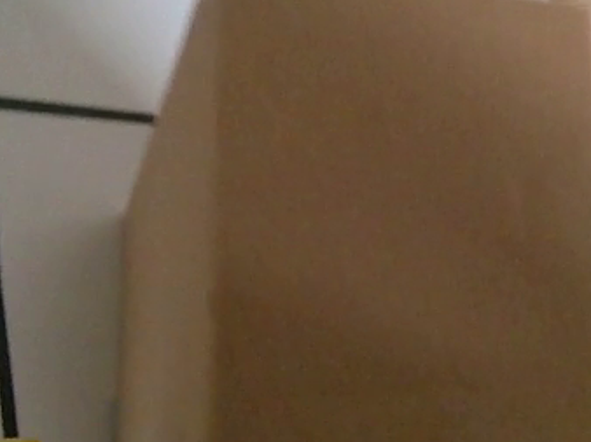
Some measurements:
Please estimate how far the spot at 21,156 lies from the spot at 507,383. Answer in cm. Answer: Roughly 16 cm in a straight line.
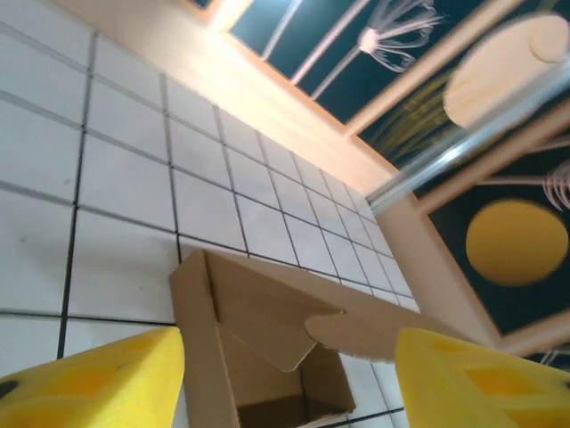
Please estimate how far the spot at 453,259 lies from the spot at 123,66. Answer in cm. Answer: Roughly 74 cm in a straight line.
